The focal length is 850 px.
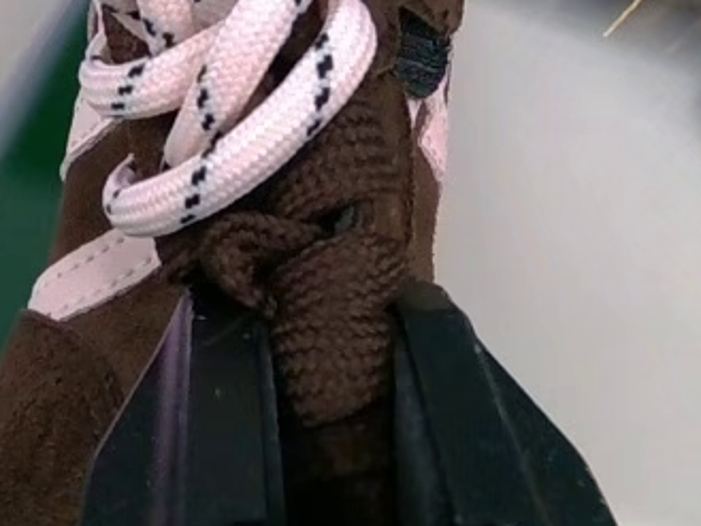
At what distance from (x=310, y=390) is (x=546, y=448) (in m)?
0.020

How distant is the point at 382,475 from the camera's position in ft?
0.241

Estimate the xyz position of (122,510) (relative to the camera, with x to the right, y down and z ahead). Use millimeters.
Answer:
(-17, 19, 61)

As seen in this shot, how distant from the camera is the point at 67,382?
0.320ft

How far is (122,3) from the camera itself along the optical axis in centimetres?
8.7

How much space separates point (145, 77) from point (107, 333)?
3.2cm

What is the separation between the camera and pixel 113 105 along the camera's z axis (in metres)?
0.088

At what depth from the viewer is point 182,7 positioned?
8.5 centimetres

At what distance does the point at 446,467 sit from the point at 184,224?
3.3 cm

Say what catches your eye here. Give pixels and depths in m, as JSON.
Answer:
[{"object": "shoe", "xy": [235, 228], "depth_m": 0.077}]

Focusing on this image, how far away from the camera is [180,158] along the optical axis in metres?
0.080

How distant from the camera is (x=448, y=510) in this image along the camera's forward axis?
6.3 centimetres

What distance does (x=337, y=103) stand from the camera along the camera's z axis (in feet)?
0.252

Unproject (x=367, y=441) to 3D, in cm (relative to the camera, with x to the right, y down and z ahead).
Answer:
(0.1, 1.6, 7.4)

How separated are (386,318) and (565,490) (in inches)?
0.81
